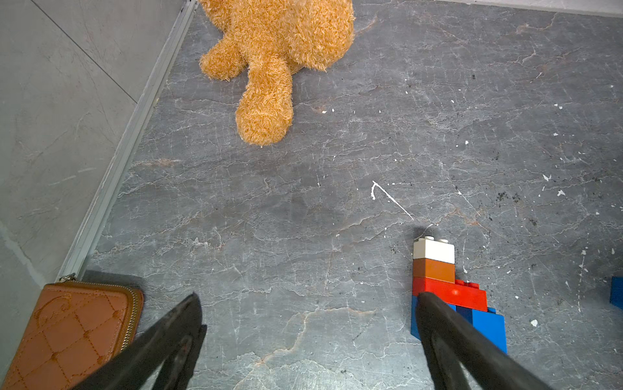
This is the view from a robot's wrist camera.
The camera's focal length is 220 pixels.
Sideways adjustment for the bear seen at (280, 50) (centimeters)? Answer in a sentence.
The horizontal offset in the image from the tool tip to the bear seen at (280, 50) is 4.0 centimeters left.
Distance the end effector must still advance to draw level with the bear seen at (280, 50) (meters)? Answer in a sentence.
Ignoring sideways offset, the bear seen at (280, 50) is ahead of the fingertips along the gripper's axis by 0.273 meters.
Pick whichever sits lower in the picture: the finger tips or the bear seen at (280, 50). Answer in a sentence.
The finger tips are lower in the picture.
